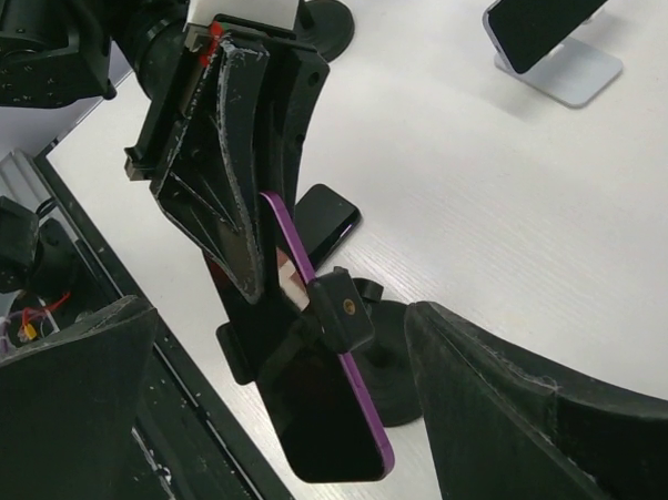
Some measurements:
Turning the photo 90 degrees so its right edge becomes the bottom, would the dark phone at (327, 216) be below or above the gripper? Below
Someone ordered these by distance from the lens, farthest first: the dark phone at (327, 216), then the purple phone at (312, 388). Is that correct or wrong? Correct
If I draw an arrow from the gripper to the dark phone at (327, 216), does it point left or right? Right
If the true camera distance of the dark phone at (327, 216) were mistakenly recorded as the distance of the purple phone at (312, 388), would the recorded value for the purple phone at (312, 388) be too high or too low? Too high
